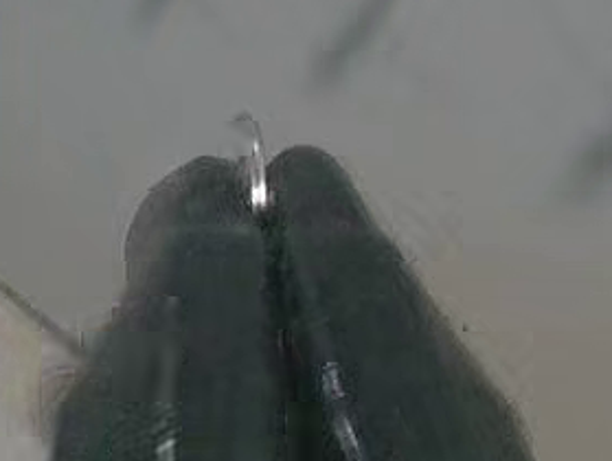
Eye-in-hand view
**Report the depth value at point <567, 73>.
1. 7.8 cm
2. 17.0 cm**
2

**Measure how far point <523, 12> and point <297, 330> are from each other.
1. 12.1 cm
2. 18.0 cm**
1

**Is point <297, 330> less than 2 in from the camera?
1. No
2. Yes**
1

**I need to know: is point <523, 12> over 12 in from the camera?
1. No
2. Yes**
1

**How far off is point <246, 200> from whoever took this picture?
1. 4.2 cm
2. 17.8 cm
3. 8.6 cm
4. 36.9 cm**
3

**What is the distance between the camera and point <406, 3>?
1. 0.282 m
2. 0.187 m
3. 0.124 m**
2

